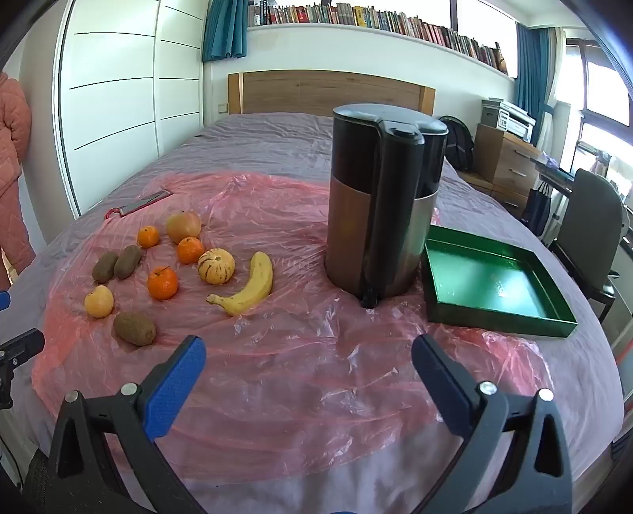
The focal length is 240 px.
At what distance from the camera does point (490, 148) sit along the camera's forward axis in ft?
4.192

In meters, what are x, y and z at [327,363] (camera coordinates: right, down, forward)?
(0.018, 0.095, 0.224)

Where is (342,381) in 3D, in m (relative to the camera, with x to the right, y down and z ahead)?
(0.031, 0.108, 0.207)

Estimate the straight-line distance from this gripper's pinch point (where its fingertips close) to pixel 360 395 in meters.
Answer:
0.114

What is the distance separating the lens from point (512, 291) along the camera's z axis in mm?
315

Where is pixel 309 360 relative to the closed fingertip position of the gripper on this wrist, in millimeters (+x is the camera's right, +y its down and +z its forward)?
(-1, 57, 97)

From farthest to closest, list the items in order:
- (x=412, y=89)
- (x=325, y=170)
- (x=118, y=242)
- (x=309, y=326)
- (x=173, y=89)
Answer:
1. (x=412, y=89)
2. (x=173, y=89)
3. (x=325, y=170)
4. (x=118, y=242)
5. (x=309, y=326)

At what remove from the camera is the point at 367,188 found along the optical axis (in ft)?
0.760

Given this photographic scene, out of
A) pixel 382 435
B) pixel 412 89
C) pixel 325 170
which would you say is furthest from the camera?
pixel 412 89

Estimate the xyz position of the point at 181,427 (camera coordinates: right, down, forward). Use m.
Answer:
(-0.112, 0.142, 0.157)

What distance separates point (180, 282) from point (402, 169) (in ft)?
1.022

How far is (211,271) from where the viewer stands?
0.309 meters

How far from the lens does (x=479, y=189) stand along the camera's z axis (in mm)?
1381

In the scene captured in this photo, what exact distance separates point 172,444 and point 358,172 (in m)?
0.310

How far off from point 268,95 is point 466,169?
62.03 inches

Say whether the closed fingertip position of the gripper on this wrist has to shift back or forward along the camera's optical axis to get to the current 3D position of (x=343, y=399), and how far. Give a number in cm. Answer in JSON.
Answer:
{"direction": "forward", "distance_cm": 6.4}

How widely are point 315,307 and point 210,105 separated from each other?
2053mm

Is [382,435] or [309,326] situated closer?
[382,435]

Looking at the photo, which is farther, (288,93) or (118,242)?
(288,93)

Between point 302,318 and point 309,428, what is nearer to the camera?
point 309,428

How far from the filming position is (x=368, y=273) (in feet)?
0.753

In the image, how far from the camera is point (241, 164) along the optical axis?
72.8cm

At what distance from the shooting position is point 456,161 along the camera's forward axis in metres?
1.408

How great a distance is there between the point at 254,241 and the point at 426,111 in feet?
5.792

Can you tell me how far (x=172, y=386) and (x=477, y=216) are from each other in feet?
2.344

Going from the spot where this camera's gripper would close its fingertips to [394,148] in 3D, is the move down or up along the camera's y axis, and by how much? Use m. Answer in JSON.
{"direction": "up", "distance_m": 0.116}

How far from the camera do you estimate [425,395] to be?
7.32 inches
